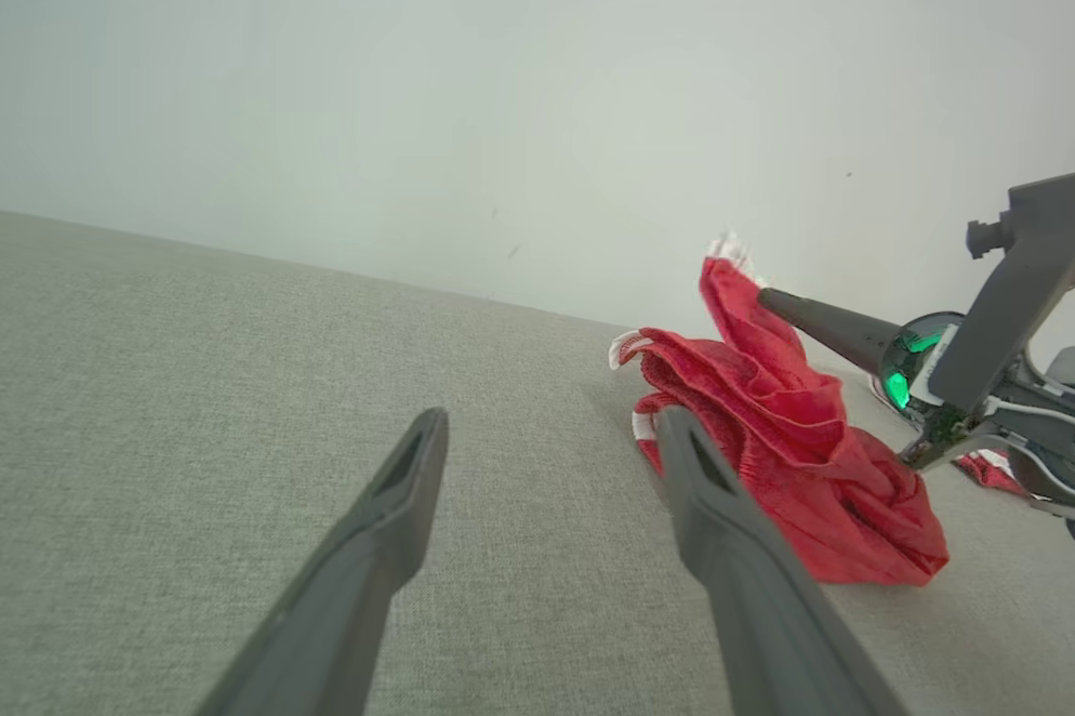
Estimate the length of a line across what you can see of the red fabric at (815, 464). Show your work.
True size ≈ 16.9 cm
Edge pixels: (686, 338), (930, 577)
Apparent size = √((930 - 686)² + (577 - 338)²) = 342 px
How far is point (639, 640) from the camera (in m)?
0.19
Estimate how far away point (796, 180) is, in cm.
59.4
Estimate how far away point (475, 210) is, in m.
0.53
